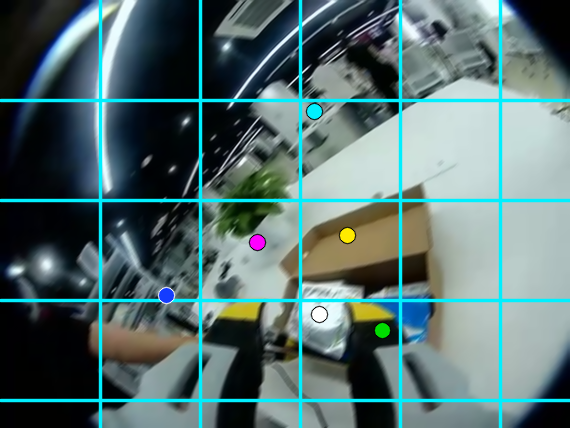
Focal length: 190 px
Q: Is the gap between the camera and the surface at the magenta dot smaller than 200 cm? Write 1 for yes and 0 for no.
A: 1
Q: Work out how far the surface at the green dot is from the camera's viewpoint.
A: 7.2 cm.
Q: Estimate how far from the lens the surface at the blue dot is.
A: The surface at the blue dot sits about 166.2 cm away.
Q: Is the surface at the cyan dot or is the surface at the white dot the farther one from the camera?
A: The surface at the cyan dot lies farther out.
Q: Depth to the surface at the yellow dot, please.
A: The camera is 40.8 cm from the surface at the yellow dot.
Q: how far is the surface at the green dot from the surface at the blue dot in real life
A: Around 241.5 cm.
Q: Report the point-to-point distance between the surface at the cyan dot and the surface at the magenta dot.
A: About 506.7 cm apart.
